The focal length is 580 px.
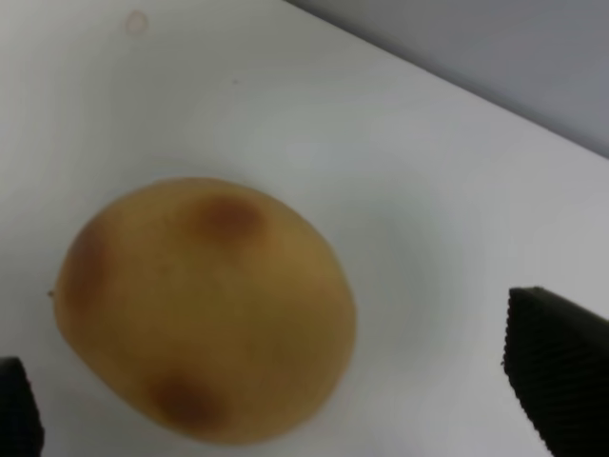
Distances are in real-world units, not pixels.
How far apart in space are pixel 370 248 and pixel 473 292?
35 mm

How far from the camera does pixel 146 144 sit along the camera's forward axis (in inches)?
7.03

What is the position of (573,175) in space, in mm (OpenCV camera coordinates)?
(92, -19, 202)

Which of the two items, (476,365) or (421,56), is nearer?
(476,365)

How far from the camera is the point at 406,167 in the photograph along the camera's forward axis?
0.191 metres

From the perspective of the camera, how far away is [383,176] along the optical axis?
0.187m

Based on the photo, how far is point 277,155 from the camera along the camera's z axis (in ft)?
0.604

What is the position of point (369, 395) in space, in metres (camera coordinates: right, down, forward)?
(0.018, 0.046, 0.163)

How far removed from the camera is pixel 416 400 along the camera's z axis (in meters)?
0.164

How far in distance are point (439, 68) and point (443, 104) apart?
2.6cm

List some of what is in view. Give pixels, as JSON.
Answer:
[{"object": "ball", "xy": [205, 308]}]

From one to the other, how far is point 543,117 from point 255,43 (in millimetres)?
113

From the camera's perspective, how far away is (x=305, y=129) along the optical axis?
189 millimetres

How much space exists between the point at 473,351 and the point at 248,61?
0.386 ft

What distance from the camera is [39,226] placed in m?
0.164

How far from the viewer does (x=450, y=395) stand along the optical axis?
16.6 cm

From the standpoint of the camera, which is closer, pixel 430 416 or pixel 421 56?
pixel 430 416
